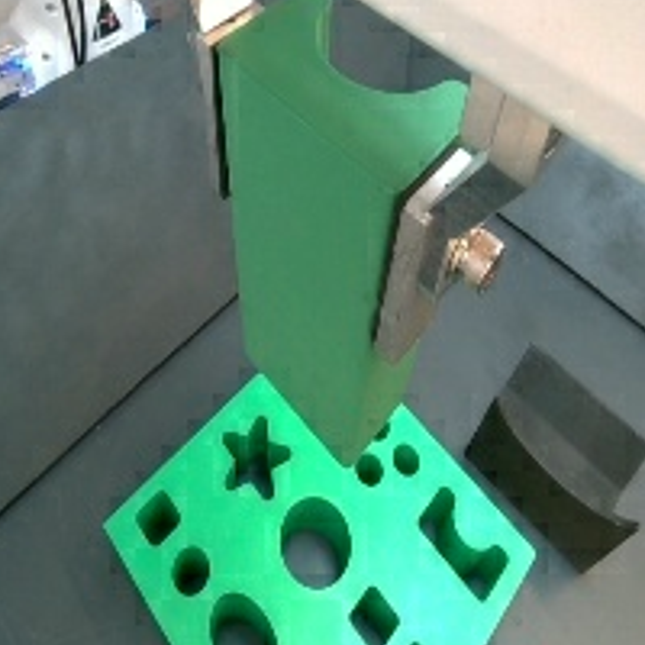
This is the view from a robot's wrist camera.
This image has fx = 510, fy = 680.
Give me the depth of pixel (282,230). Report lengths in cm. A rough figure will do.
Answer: 15 centimeters, roughly.
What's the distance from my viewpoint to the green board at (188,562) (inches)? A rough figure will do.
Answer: It's 14 inches away.
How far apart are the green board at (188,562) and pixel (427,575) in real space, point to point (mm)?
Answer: About 172 millimeters, straight-line.
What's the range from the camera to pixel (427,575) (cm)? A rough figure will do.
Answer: Approximately 36 centimeters.
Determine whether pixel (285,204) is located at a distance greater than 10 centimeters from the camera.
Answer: yes
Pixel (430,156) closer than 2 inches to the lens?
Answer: no
